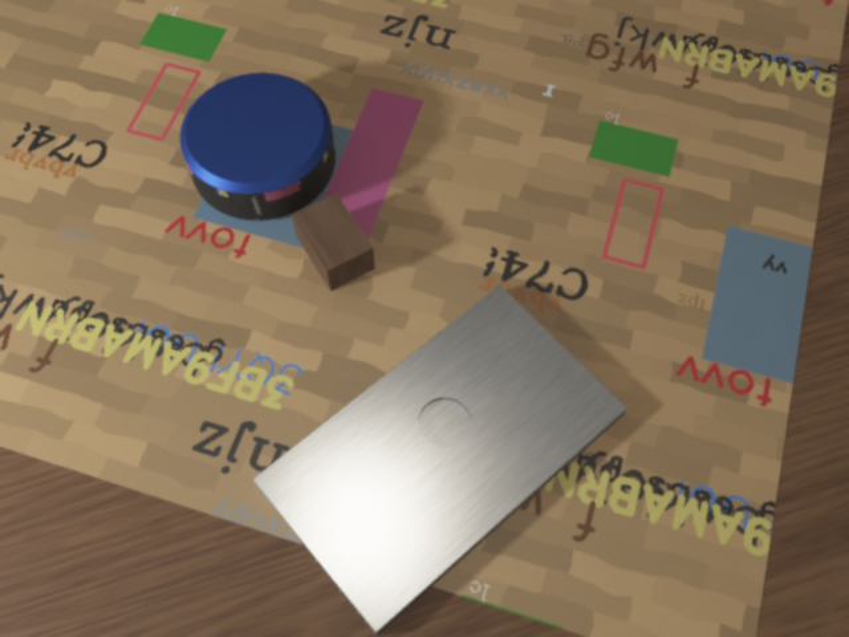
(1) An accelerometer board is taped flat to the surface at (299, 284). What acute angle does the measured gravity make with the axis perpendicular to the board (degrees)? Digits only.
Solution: 0
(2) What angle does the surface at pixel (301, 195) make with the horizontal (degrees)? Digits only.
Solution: 90
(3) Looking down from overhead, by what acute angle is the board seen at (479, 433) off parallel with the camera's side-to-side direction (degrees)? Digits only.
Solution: 41
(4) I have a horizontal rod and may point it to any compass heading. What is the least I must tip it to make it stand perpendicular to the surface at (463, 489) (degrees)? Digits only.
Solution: 90
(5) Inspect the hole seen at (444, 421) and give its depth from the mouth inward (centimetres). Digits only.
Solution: 0.3
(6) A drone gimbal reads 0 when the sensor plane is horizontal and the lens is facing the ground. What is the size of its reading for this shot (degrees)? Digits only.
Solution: 27
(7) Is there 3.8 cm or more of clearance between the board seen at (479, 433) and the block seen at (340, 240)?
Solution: yes
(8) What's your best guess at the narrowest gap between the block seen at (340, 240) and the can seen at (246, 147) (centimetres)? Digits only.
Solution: 1.2
